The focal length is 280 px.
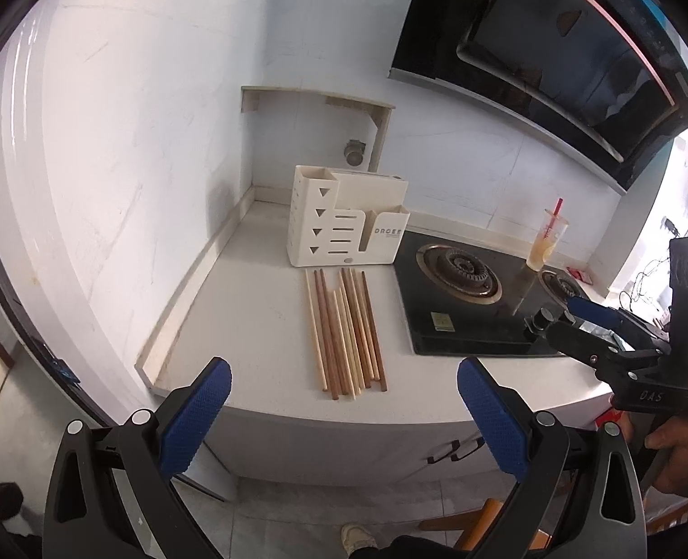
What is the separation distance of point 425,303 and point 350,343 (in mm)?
174

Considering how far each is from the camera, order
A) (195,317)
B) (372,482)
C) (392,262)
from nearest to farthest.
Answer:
(195,317) → (392,262) → (372,482)

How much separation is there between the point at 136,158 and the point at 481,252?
30.62 inches

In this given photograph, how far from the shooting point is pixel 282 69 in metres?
0.524

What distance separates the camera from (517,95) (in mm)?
437

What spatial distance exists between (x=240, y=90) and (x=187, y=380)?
1.633 ft

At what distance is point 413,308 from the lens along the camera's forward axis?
45.0 cm

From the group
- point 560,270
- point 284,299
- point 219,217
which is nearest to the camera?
point 284,299

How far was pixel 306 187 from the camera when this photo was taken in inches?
16.56

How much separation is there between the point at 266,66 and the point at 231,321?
1.932ft

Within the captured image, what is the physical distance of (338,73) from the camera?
53.6 centimetres

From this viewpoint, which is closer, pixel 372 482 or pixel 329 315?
pixel 329 315

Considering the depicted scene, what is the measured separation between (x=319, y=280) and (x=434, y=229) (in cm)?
45.9

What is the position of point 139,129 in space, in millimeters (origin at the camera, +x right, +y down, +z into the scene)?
(-200, -149, 189)

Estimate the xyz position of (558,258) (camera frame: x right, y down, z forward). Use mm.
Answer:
(804, -87, 818)

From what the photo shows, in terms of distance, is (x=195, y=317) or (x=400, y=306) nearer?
(x=195, y=317)

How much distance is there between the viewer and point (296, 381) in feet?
1.017

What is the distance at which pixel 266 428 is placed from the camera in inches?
13.18

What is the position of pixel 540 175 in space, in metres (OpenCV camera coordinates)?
(0.603, -0.327, 0.659)

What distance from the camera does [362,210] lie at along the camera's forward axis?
517 mm

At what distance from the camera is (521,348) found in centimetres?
41.8

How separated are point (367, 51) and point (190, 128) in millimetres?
477

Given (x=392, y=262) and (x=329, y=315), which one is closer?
(x=329, y=315)
